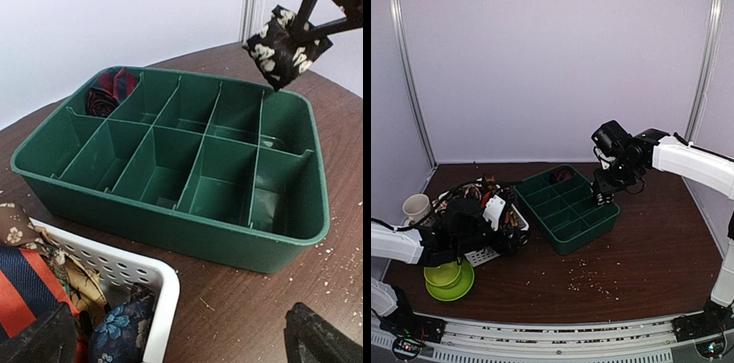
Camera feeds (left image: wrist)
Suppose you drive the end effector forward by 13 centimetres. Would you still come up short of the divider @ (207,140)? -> yes
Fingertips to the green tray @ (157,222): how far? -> The green tray @ (157,222) is 11.3 centimetres away.
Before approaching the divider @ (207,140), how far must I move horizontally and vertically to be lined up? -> 2.9 centimetres right and 2.3 centimetres up to line up with the divider @ (207,140).
